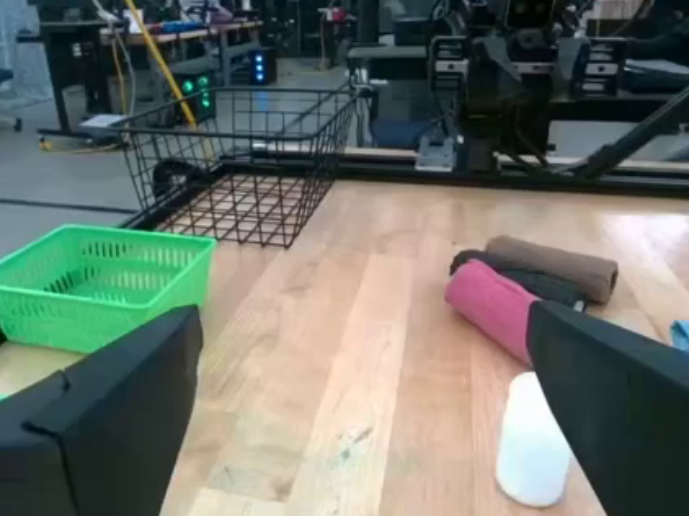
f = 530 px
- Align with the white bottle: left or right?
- Right
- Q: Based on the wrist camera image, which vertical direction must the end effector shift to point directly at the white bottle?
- Down
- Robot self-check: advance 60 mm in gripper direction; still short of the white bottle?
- Yes
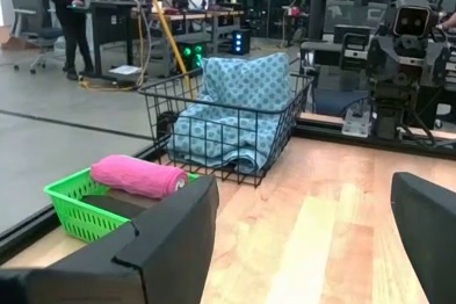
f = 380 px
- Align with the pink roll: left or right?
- Left
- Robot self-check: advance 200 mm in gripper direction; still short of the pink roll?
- Yes
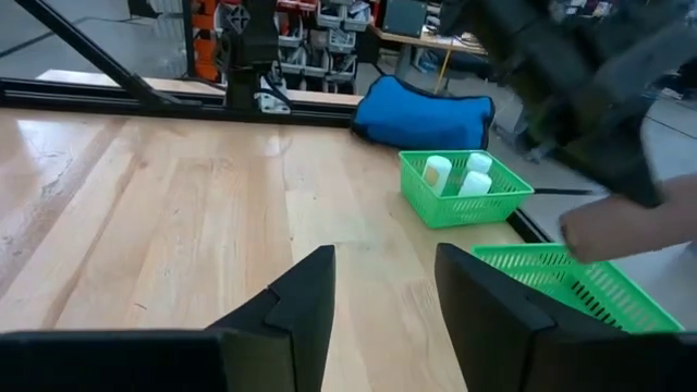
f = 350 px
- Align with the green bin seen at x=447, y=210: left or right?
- Right
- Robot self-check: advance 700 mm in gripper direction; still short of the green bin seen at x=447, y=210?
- No
